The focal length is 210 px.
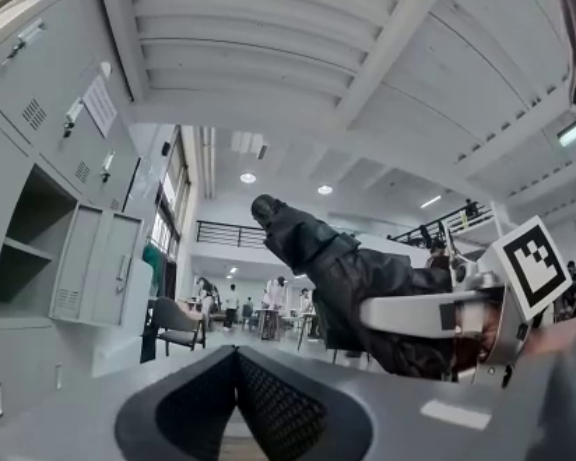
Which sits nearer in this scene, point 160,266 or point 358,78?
point 358,78

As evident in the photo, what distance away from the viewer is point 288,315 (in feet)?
16.331

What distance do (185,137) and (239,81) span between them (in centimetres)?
349.8

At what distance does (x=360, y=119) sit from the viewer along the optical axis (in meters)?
2.121

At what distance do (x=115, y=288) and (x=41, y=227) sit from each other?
391 millimetres

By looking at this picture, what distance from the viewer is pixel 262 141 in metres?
5.142

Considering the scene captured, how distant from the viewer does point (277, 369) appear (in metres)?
0.078

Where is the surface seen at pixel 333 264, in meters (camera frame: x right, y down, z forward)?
(0.043, 0.032, 0.201)

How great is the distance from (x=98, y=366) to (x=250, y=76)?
7.604 feet

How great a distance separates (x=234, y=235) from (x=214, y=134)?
117.53 inches

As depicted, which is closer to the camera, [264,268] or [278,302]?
[278,302]

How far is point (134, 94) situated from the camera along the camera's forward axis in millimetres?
1356

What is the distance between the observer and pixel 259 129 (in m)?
1.869

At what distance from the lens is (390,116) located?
6.810 ft

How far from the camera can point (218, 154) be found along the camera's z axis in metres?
5.333

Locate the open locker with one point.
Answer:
(32,239)

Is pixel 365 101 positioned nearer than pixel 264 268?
Yes

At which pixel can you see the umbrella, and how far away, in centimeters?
(339, 274), 19.5 centimeters

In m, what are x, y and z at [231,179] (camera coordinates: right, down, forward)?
(-1.696, -1.601, 6.263)
